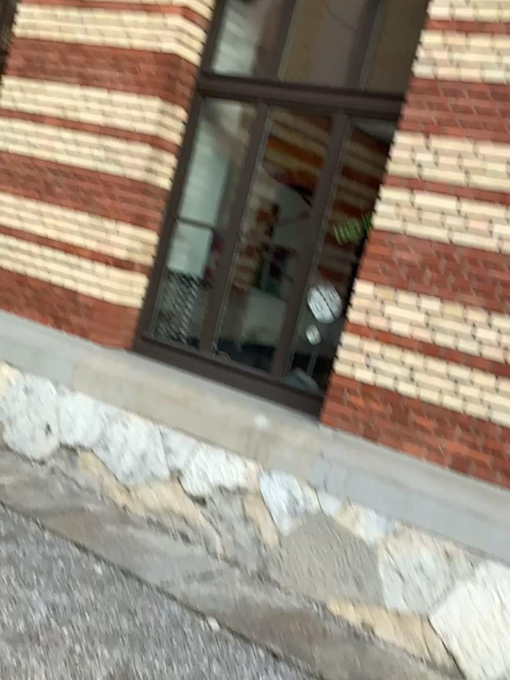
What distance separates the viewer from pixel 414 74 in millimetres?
4984

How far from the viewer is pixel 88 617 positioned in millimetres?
4276

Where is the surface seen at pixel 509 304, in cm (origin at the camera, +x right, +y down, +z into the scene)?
(120, -16, 448)

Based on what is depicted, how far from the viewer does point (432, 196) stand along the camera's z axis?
15.8 ft

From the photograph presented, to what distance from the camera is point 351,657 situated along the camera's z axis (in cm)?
441

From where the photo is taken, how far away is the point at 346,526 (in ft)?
15.5

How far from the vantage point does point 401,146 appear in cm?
500

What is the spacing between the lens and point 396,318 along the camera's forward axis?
191 inches

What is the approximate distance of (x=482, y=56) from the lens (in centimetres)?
472

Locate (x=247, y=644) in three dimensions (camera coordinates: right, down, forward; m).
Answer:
(-0.04, 1.41, 4.39)

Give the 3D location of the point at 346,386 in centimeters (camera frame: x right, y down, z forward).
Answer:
(48, 24, 496)

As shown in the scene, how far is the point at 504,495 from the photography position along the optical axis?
4.37 meters
